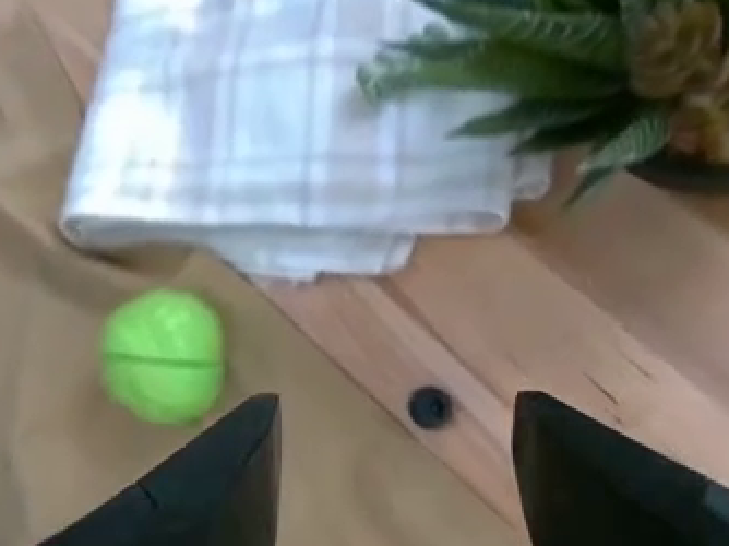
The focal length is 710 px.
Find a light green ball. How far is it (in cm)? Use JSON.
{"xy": [162, 333], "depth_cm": 27.0}
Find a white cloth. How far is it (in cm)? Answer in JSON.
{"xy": [241, 160], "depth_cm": 29.0}
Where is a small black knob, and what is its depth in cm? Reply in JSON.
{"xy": [428, 405], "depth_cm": 25.2}
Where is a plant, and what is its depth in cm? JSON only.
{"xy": [603, 36], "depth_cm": 16.8}
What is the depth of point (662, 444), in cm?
22.8
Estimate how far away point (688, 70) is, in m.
0.154
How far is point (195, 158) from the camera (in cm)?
29.9
